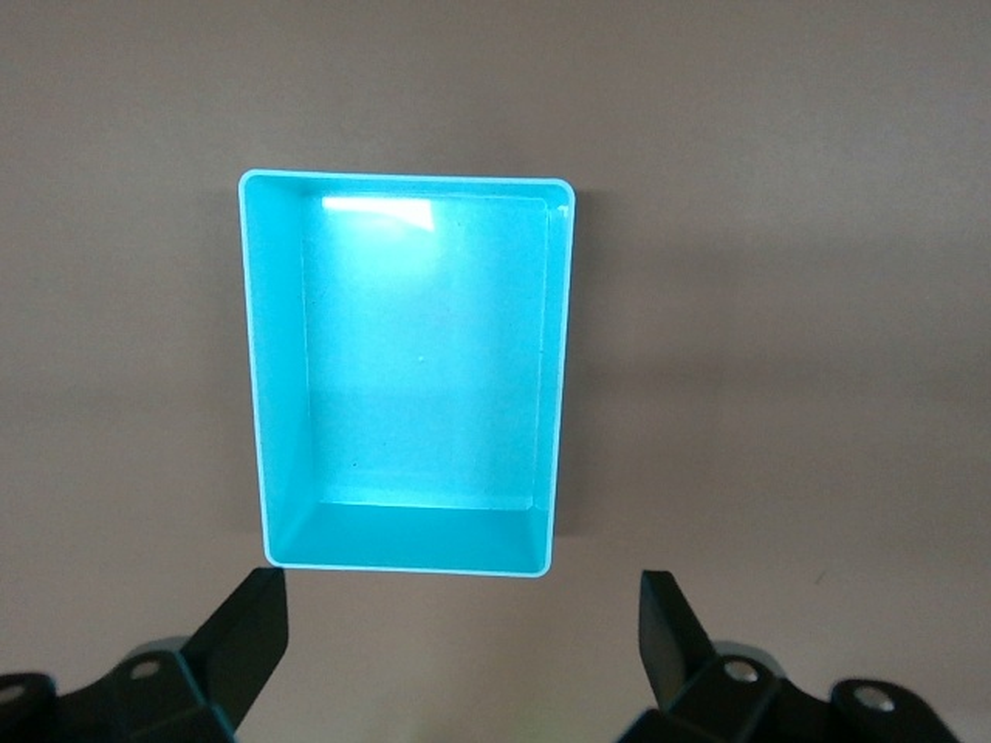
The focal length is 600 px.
In the image, to point at the blue container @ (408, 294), up or down for the end effector?

up

At what distance from the camera does the blue container appear (cm)? Roughly is fine. Number only.

55

Say whether the arm needs to shift left or right to align with the blue container.

left

